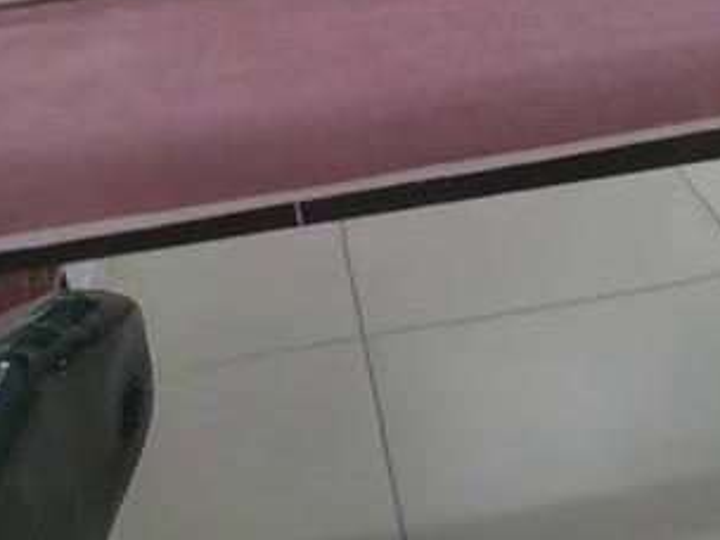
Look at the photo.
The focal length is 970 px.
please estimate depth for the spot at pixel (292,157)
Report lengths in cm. 36 cm
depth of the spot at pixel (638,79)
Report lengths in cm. 37 cm
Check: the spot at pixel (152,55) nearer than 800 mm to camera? Yes
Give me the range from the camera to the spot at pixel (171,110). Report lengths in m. 0.37 m
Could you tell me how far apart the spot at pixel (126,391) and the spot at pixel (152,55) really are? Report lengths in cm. 33 cm
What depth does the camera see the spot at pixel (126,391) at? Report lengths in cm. 9 cm
